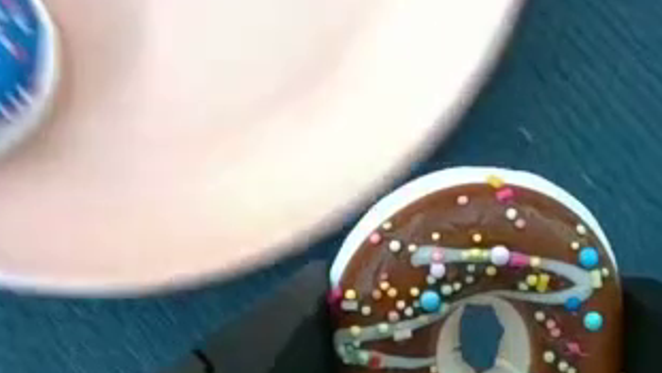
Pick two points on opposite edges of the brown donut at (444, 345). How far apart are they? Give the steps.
True size ≈ 3.7 cm
Opposite edges: (338, 348), (621, 341)
Size in the image = √((621 - 338)² + (348 - 341)²) = 283 px
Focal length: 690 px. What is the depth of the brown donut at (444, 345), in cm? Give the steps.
Depth = focal length × true size / size in the image = 690 × 3.7 / 283 = 9.0 cm
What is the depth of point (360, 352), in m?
0.089
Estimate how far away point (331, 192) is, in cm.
14.4
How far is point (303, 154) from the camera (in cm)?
15.2
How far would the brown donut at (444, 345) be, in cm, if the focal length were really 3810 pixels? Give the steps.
Depth = focal length × true size / size in the image = 3810 × 3.7 / 283 = 49.8 cm
